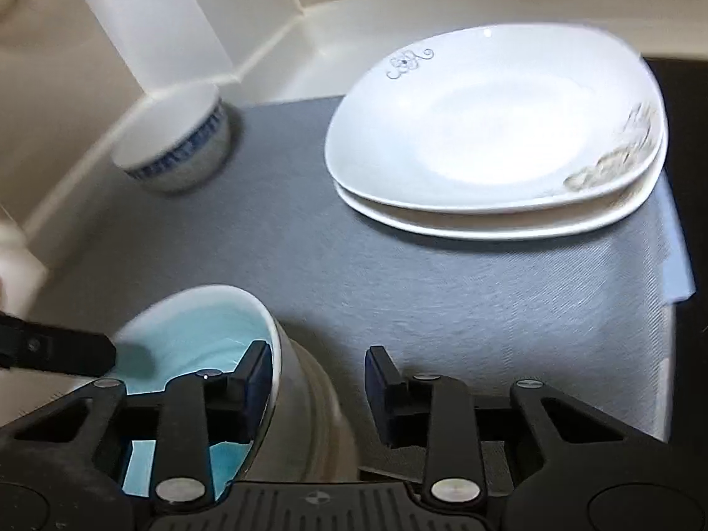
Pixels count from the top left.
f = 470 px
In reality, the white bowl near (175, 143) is 10 cm wide.
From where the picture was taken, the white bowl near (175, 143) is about 36 cm away.
